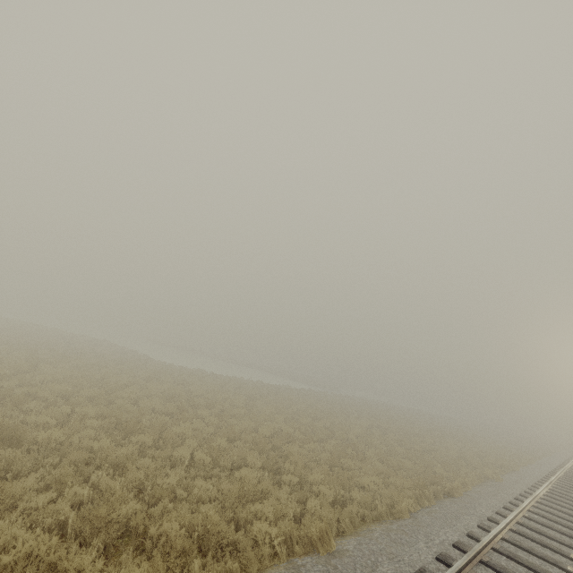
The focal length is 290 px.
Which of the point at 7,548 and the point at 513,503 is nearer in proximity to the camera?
the point at 7,548

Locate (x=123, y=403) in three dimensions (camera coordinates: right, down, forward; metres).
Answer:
(-7.54, 5.39, 13.23)

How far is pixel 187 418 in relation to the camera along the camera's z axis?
41.1 feet

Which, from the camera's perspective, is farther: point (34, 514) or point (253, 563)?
point (34, 514)

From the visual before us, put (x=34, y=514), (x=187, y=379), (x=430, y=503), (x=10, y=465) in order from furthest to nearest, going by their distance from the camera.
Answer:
(x=187, y=379) → (x=430, y=503) → (x=10, y=465) → (x=34, y=514)

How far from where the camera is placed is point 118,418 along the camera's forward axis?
34.9ft

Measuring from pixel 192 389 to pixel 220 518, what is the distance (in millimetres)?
15013

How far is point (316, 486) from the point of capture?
8562 millimetres

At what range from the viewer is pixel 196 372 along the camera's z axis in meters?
29.7

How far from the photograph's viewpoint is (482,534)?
25.4ft

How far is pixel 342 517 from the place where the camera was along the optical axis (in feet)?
24.6

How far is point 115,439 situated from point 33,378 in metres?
8.47

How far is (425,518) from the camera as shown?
27.2 ft

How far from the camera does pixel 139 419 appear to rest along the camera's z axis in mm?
11438

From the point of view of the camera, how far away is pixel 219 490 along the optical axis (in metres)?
7.75

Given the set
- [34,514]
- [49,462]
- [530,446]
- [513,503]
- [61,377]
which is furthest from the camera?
[530,446]

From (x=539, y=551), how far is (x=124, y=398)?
15556 mm

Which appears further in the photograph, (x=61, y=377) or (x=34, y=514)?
(x=61, y=377)

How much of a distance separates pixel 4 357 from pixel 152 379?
7.99 m

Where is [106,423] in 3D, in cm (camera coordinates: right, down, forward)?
(-624, 476, 991)

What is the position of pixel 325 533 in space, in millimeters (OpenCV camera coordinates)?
(825, 5226, 6070)
